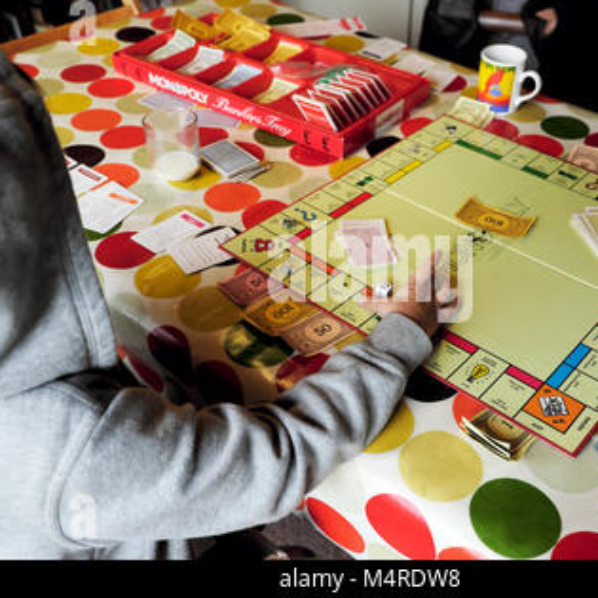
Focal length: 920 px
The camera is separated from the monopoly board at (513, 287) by 39.6 inches.
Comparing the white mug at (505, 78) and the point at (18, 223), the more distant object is the white mug at (505, 78).
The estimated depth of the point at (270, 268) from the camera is 40.7 inches.
